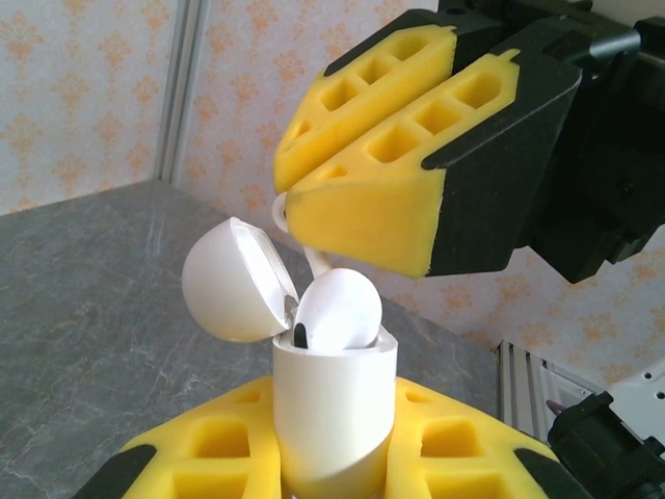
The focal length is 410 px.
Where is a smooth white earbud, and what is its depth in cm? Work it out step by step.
Pixel: (338, 316)
Edge pixels: (297, 310), (381, 310)
Span in pixels = 381 - 297 = 84 px
True span ≈ 1.5 cm
Distance from the camera = focal length · true span / span in pixels = 410 · 1.5 / 84 = 7.3 cm
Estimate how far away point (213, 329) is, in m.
0.065
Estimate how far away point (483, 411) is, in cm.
53.7
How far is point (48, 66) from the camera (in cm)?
54.8
